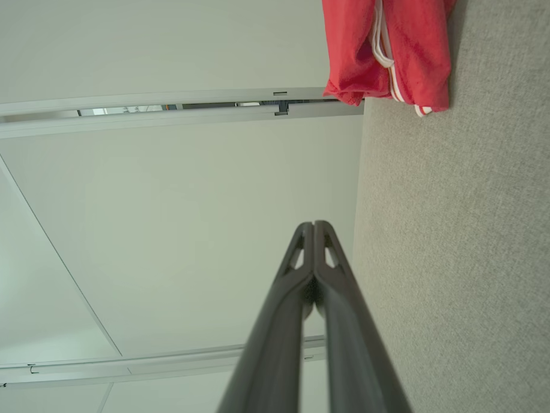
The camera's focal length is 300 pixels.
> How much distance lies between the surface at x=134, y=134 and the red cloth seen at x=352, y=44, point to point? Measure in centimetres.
Roughly 55.1 cm.
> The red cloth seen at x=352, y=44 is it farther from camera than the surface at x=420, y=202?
No.
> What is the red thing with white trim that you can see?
It looks like a piece of red fabric, possibly a garment, with white edging.
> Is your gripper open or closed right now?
My gripper is closed, with its fingertips together.
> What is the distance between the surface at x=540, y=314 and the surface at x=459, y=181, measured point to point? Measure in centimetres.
Roughly 9.7 cm.
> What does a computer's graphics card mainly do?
It renders images for the display.
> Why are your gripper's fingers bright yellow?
They aren't yellow; they're dark grey.
